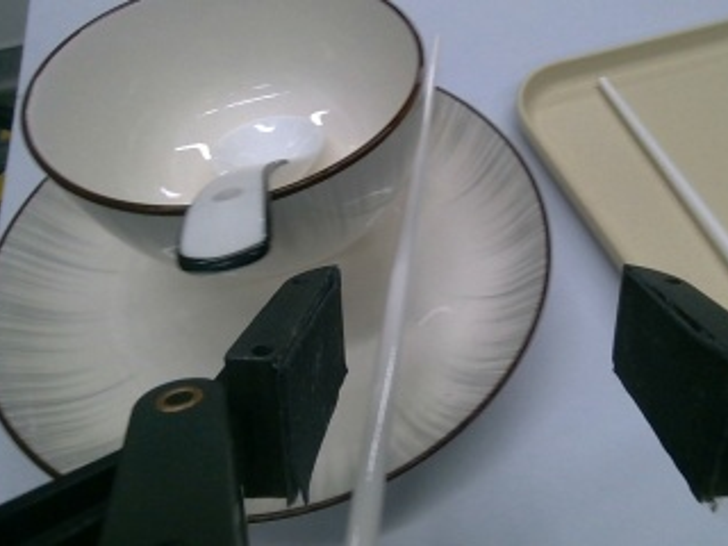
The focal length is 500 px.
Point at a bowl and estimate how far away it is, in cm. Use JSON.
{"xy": [180, 69], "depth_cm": 17.5}
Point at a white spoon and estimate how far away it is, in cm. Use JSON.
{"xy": [271, 149], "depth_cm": 18.9}
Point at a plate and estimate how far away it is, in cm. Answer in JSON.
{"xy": [105, 324], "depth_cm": 17.2}
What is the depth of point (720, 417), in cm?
6.9
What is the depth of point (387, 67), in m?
0.170
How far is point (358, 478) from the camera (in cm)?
13.1
